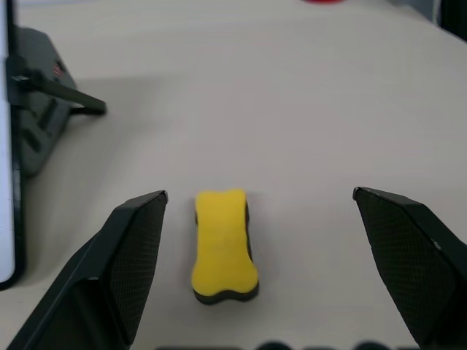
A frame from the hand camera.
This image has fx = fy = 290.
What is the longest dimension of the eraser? 67 mm.
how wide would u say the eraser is 32 mm or so.
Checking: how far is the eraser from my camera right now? Approximately 170 mm.
